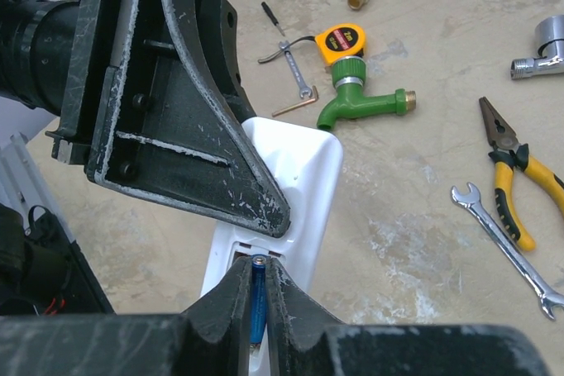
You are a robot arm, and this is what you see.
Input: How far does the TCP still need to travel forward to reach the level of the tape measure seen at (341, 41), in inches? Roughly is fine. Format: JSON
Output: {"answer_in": 14}
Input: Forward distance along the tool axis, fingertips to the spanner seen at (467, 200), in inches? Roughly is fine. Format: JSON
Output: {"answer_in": 6}
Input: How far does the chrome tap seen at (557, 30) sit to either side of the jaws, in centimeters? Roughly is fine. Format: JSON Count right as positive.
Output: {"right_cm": 29}
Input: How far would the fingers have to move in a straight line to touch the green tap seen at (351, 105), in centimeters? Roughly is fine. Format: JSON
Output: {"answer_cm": 30}
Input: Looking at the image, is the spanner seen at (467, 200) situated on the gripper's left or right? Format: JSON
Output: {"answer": "right"}
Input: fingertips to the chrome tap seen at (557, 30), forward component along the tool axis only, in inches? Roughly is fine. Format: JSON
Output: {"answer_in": 11}
